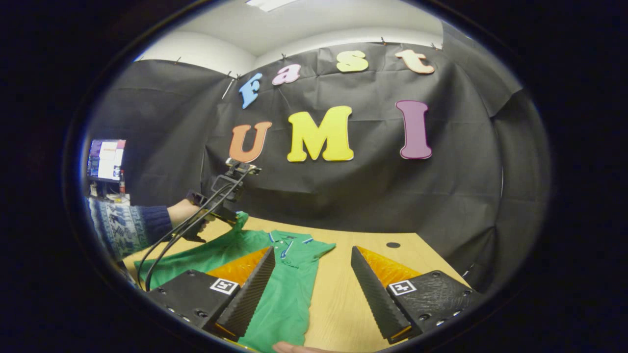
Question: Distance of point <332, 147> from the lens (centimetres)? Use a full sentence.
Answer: Measured from the camera, point <332, 147> is 72.9 centimetres away.

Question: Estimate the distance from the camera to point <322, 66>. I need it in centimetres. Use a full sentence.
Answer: The camera sees point <322, 66> at a depth of 75.9 centimetres.

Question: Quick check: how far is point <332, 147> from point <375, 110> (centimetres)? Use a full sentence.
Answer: The real-world distance between point <332, 147> and point <375, 110> is approximately 30.1 centimetres.

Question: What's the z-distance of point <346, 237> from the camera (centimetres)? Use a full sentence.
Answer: From the look of it, point <346, 237> is 59.7 centimetres from the camera.

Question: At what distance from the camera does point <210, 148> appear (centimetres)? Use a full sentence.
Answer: The photo places point <210, 148> at a depth of 97.2 centimetres.

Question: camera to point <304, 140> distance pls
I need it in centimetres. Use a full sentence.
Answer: The depth of point <304, 140> is 78.6 centimetres.

